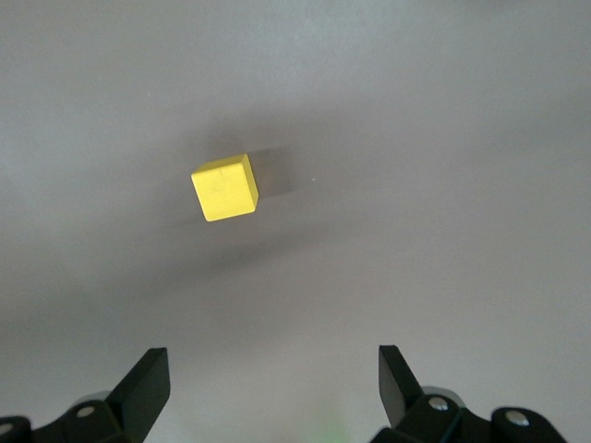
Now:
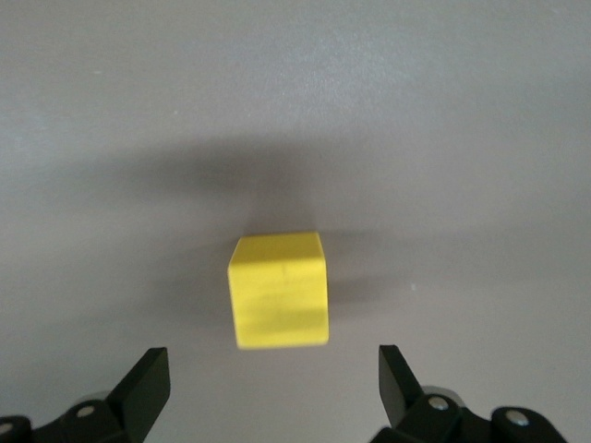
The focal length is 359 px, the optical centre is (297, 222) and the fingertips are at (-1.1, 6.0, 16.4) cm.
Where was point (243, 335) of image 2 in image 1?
[207, 213]
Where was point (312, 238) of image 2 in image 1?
[241, 156]
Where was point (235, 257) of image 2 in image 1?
[195, 170]
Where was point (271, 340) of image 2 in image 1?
[223, 214]
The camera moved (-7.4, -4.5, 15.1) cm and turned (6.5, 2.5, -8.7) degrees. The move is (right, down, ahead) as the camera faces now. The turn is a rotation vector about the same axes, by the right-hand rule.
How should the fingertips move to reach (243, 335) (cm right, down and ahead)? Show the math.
In image 1: (207, 213)
Lens distortion: small
Corrected for the turn = (207, 213) rotated by (-6.5, -2.5, 8.7) degrees = (189, 239)
Shift in y = 239 - 335 = -96 px
Pixels from centre = 239 - 222 = 17 px
Depth = (focal length * move down - pixels from centre * move ahead) / shift = (359 * (-4.5) - 17 * 15.1) / (-96) = (-1615.5 - 256.7) / (-96) = -1872.2 / (-96) = 19.5 cm
Right of the camera = (x - centre x) * depth / focal length = (243 - 297) * 19.5 / 359 = -2.9 cm
Down from the camera = (y - centre y) * depth / focal length = (335 - 222) * 19.5 / 359 = 6.1 cm
From the fingertips = (right, down, depth) - fingertips = (-2.9, 6.1, 19.5) - (-1.1, 6.0, 16.4) = (-1.8, 0.1, 3.1) cm
If I closed now, would that point be between the fingertips? no
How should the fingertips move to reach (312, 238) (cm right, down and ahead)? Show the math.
In image 1: (241, 156)
Lens distortion: small
Corrected for the turn = (241, 156) rotated by (-6.5, -2.5, 8.7) degrees = (233, 188)
Shift in x = 233 - 312 = -79 px
Pixels from centre = 233 - 297 = -64 px
Depth = (focal length * move right - pixels from centre * move ahead) / shift = (359 * (-7.4) - (-64) * 15.1) / (-79) = (-2656.6 - (-966.4)) / (-79) = -1690.2 / (-79) = 21.4 cm
Right of the camera = (x - centre x) * depth / focal length = (312 - 297) * 21.4 / 359 = 0.9 cm
Down from the camera = (y - centre y) * depth / focal length = (238 - 222) * 21.4 / 359 = 1.0 cm
From the fingertips = (right, down, depth) - fingertips = (0.9, 1.0, 21.4) - (-1.1, 6.0, 16.4) = (2.0, -5.0, 5.0) cm
If I closed now, would that point be between the fingertips? no
